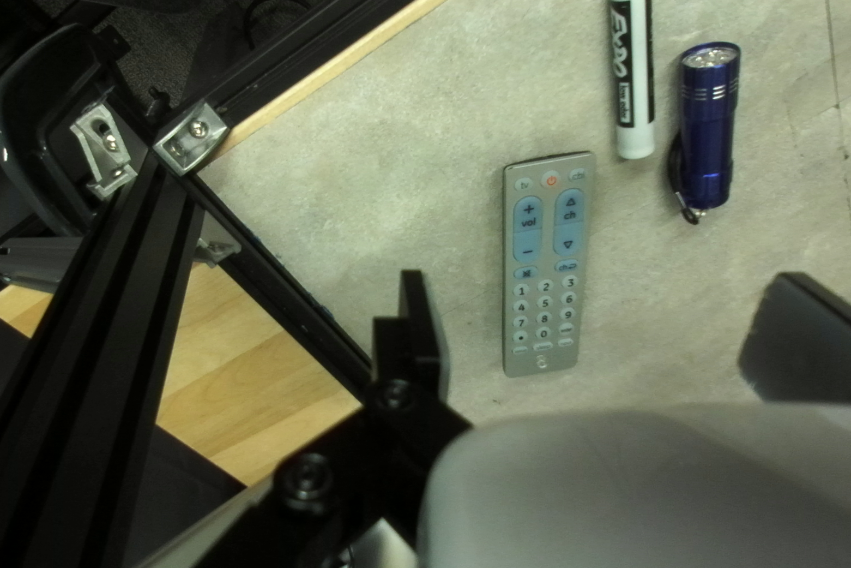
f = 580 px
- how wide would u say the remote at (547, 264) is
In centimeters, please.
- About 4.8 centimeters
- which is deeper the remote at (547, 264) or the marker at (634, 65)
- The remote
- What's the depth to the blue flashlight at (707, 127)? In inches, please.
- About 11.6 inches
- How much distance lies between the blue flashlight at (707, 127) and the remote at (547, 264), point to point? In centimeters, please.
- About 10.4 centimeters
